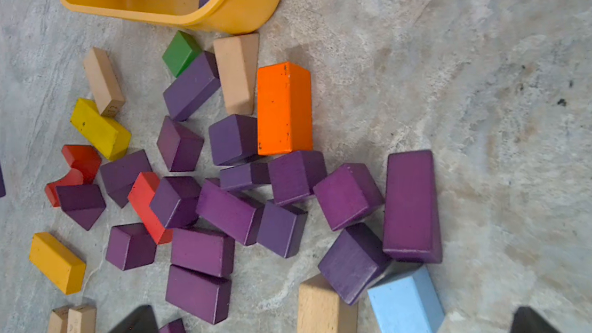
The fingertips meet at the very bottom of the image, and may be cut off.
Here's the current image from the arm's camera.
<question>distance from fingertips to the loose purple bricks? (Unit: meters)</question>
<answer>0.228 meters.</answer>
